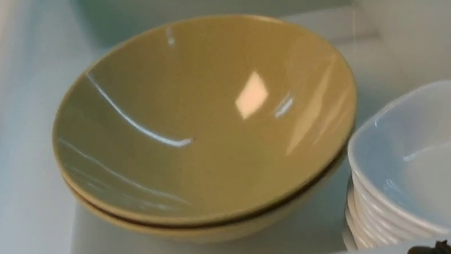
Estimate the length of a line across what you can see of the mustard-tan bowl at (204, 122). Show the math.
Physical size ≈ 20.9 cm
Edge pixels: (53, 144), (355, 97)
Size in pixels = √((355 - 53)² + (144 - 97)²) = 306 px
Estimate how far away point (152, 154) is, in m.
0.427
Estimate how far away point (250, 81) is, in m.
0.450
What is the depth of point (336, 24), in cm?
62.5
